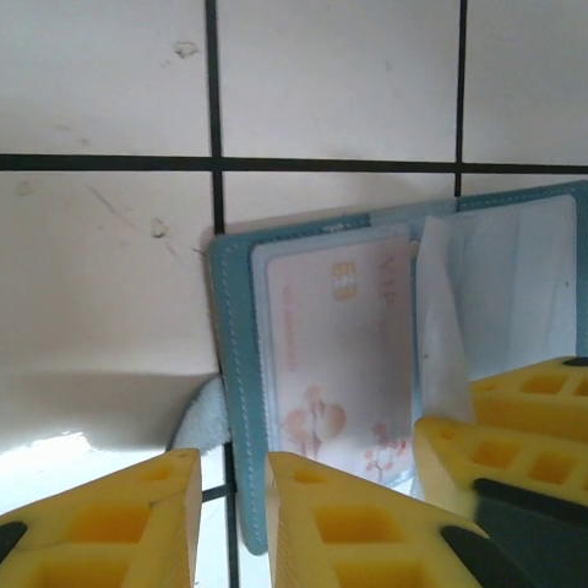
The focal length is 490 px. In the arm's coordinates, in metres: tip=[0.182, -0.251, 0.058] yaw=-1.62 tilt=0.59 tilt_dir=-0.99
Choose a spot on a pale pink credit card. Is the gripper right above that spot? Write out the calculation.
Pale pink credit card: pixel (339, 355)
Where the gripper would land: (149, 397)
Offset right in the image ≈ 0.063 m
Offset up in the image ≈ 0.006 m
Image right, in the arm's axes = (cos(yaw), sin(yaw)) = (cos(-1.62), sin(-1.62)) = (-0.049, -0.999)
Image up, in the arm's axes = (-sin(yaw), cos(yaw)) = (0.999, -0.049)
Move = offset right × image right + offset up × image up = 0.063 × (-0.049, -0.999) + 0.006 × (0.999, -0.049) = (0.003, -0.063) m
Goal = tip + move = (0.182, -0.251) + (0.003, -0.063) = (0.185, -0.314) m
Length of the move = √(0.003² + (-0.063)²) = 0.063 m
Lined up (within 0.02 m)? 0.063 ≥ 0.02, so no
